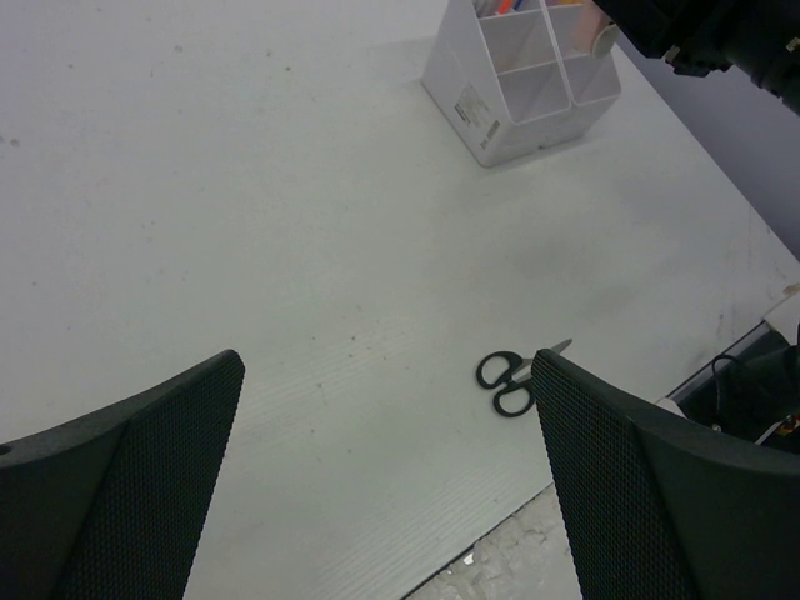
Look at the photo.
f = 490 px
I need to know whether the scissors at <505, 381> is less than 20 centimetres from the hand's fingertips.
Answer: No
